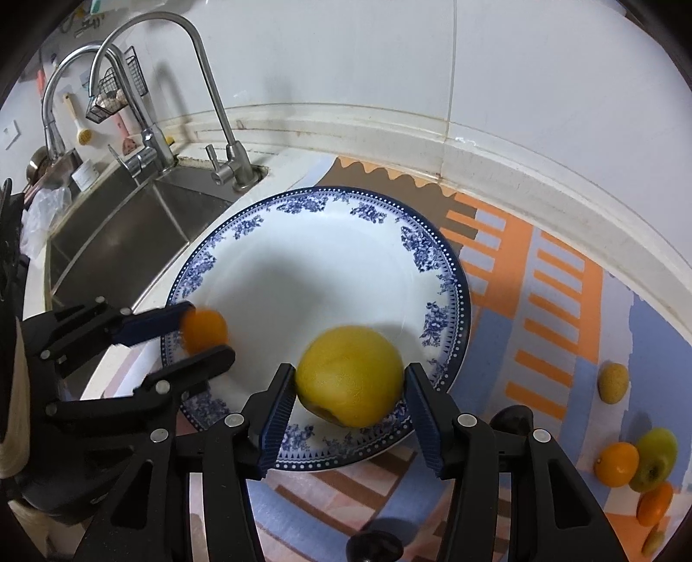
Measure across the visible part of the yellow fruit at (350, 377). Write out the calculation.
Real size ≈ 4.4 cm
Opposite edges: (322, 418), (380, 334)
Size in pixels = √((380 - 322)² + (418 - 334)²) = 102 px
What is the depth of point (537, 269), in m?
0.176
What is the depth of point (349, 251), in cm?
19.4
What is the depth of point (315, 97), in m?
0.249
